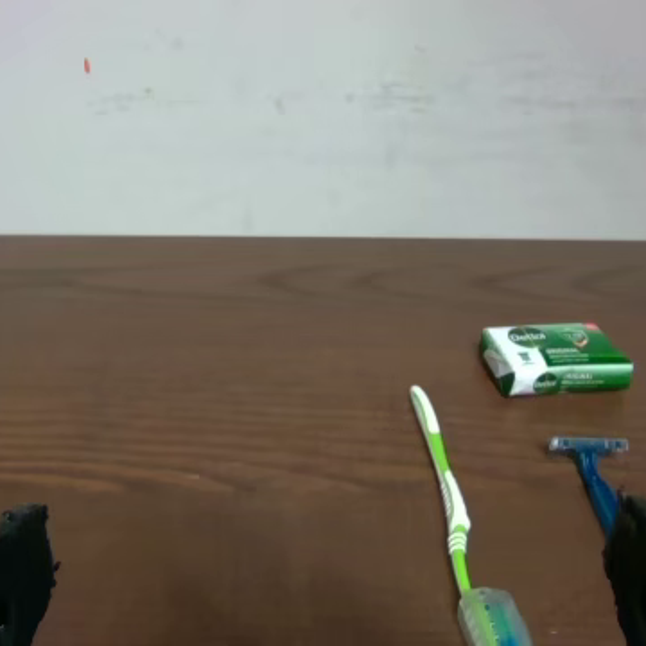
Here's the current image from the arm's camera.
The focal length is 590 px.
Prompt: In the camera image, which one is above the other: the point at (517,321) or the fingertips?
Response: The point at (517,321)

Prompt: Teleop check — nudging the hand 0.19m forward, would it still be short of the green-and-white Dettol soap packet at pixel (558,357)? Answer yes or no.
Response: Yes

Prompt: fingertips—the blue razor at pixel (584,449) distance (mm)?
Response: 292mm

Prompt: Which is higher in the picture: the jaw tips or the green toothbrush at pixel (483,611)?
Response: The jaw tips

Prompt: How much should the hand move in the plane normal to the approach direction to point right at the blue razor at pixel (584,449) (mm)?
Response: Right: 155mm and down: 143mm

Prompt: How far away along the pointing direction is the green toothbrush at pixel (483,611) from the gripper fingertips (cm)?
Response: 9.7cm

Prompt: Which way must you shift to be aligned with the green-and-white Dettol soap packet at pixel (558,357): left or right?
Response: Right

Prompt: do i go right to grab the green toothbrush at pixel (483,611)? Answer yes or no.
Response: Yes

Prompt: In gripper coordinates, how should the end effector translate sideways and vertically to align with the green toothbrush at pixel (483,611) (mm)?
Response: Right: 71mm and down: 146mm

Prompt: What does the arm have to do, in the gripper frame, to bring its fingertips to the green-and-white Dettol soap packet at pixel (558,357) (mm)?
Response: Right: 159mm, down: 117mm and forward: 266mm

